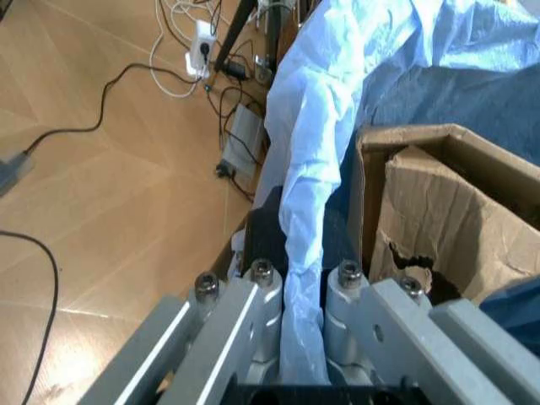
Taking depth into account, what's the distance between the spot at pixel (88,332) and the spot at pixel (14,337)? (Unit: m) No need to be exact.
around 0.14 m

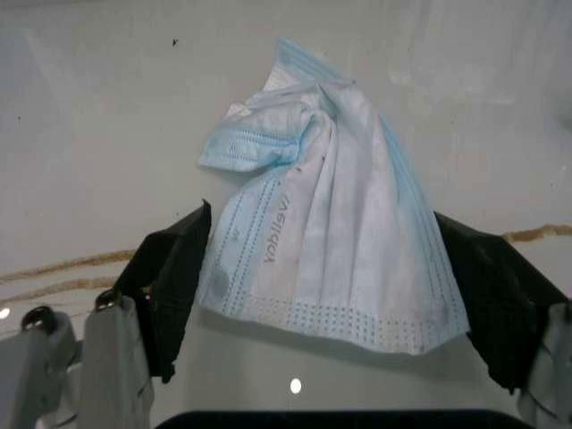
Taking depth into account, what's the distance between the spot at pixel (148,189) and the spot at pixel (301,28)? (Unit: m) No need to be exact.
around 0.16 m

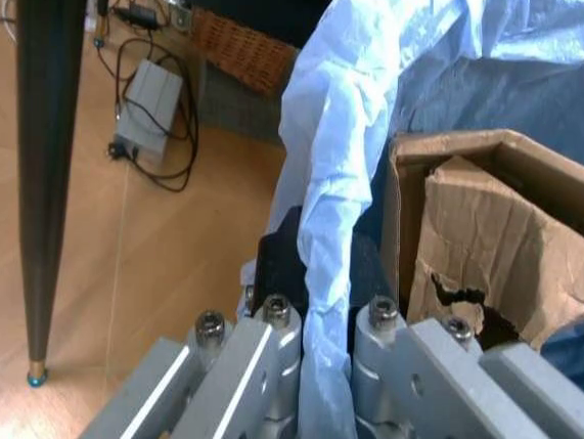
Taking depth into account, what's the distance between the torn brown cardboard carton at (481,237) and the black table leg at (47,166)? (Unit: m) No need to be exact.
around 0.38 m

